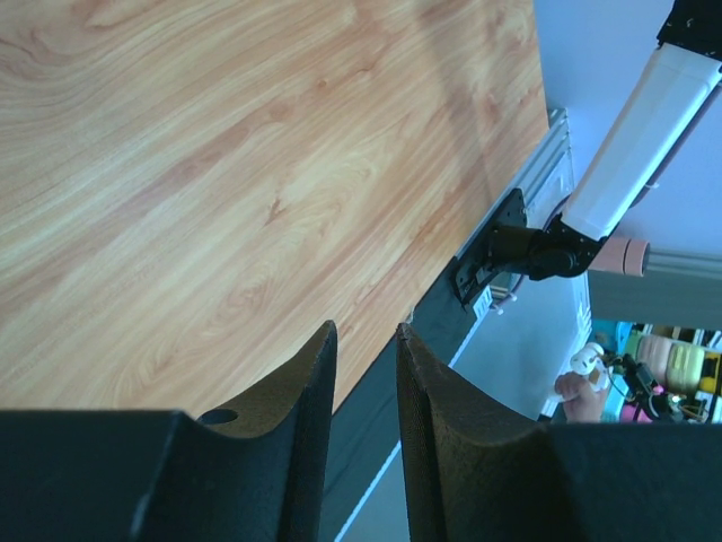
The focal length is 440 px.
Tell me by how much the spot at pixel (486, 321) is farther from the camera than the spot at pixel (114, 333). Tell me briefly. Around 36.9 centimeters deeper.
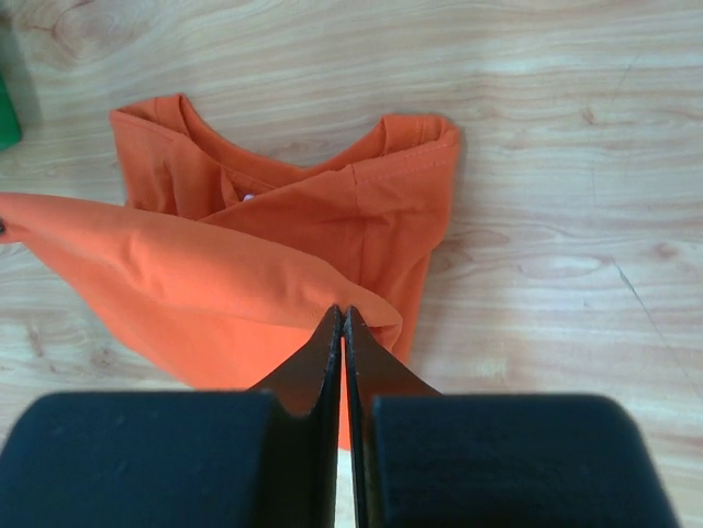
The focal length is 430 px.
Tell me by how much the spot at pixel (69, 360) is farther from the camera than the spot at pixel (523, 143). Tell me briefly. Around 16.3 centimeters deeper.
